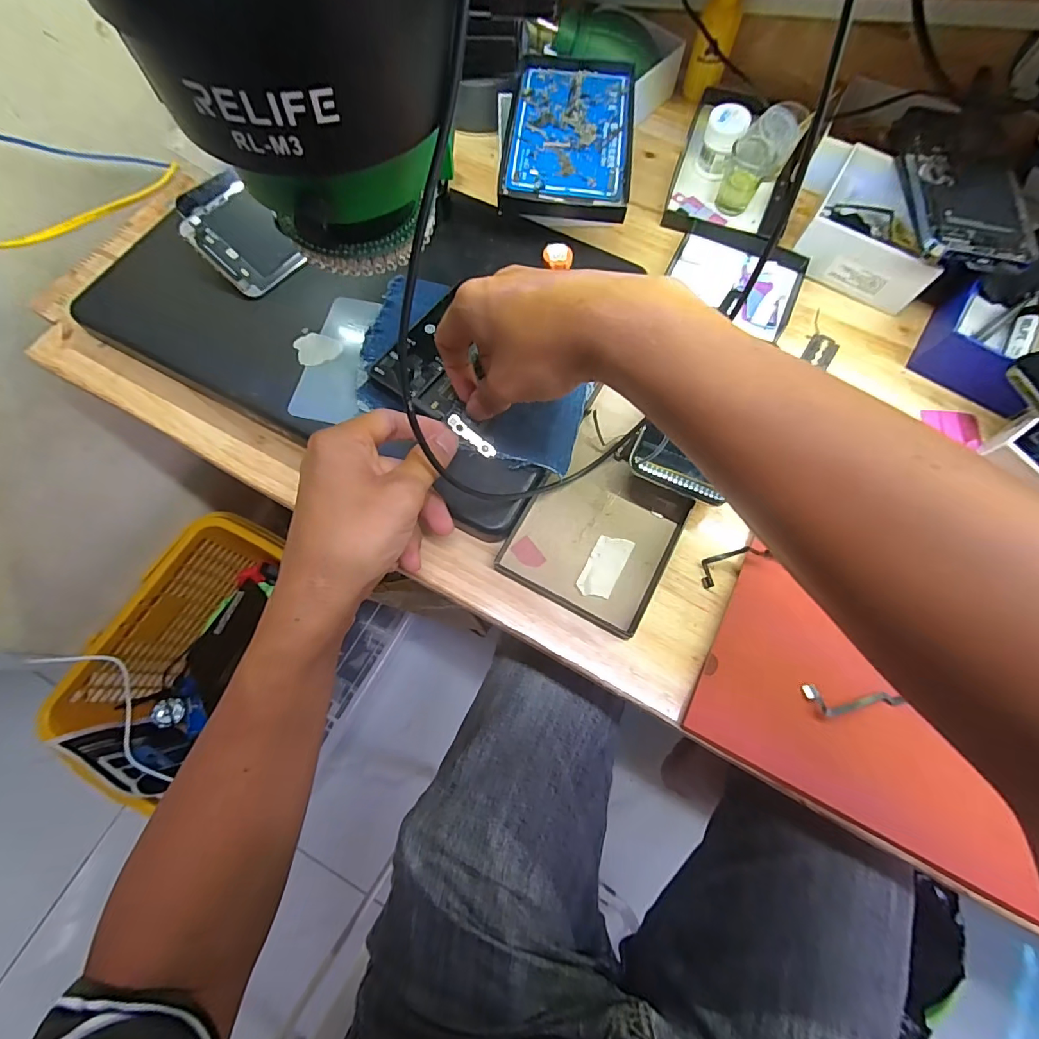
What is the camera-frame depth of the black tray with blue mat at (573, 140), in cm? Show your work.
Edge pixels: (567, 58), (567, 221)
Physical size across the line of sight ≈ 13.3 cm
Size in the image = 221 - 58 = 163 px
Focal length ≈ 460 px
Depth = focal length · physical size / size in the image = 460 · 13.3 / 163 = 37.5 cm
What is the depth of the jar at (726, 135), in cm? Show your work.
Edge pixels: (739, 103), (700, 171)
Physical size across the line of sight ≈ 7.0 cm
Size in the image = √((739 - 700)² + (171 - 103)²) = 78 px
Depth = focal length · physical size / size in the image = 460 · 7.0 / 78 = 41.3 cm
